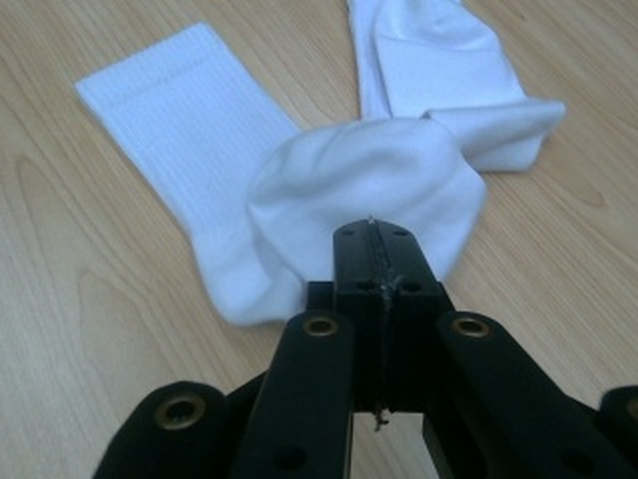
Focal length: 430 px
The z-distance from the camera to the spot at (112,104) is 0.198 m.
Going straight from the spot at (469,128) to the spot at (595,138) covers 0.105 m.
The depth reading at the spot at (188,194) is 0.185 m.
